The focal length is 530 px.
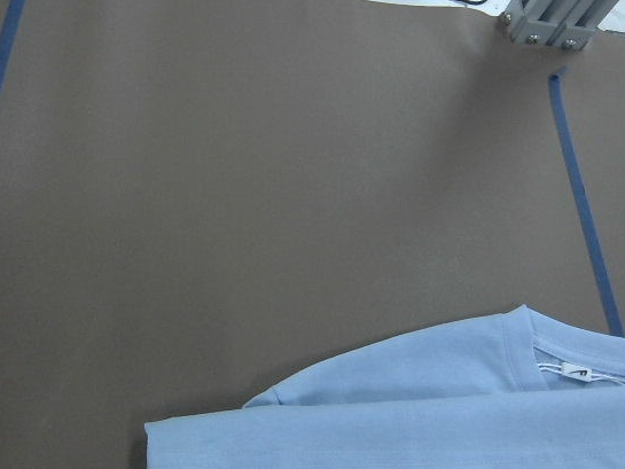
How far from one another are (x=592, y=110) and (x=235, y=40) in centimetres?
28.1

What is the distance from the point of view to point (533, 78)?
42.6 cm

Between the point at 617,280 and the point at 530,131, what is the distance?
4.86 inches

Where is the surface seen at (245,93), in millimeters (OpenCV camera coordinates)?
(-46, -97, 366)

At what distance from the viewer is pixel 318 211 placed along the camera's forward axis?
1.107ft

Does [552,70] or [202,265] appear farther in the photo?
[552,70]

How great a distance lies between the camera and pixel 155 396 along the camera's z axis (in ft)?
0.895

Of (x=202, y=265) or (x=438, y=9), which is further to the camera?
(x=438, y=9)

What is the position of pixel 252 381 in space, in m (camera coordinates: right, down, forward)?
(-0.032, 0.079, 0.287)

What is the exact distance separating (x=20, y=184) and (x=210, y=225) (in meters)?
0.112

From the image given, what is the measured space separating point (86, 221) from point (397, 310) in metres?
0.189

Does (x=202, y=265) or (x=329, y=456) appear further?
(x=202, y=265)

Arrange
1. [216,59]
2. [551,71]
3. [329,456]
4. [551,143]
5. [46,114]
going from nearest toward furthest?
[329,456], [46,114], [216,59], [551,143], [551,71]

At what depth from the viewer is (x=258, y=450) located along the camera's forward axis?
0.264 metres

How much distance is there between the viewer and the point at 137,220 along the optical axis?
312 millimetres

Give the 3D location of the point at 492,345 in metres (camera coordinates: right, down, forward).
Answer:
(0.108, 0.067, 0.320)

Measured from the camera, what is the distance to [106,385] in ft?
0.887

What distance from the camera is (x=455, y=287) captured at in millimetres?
333

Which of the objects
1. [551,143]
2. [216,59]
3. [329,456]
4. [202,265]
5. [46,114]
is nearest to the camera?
[329,456]

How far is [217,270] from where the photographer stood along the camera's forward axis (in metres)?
0.308

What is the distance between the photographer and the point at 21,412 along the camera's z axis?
25.8 cm

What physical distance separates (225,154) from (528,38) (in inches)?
10.51

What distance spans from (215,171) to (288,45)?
122mm
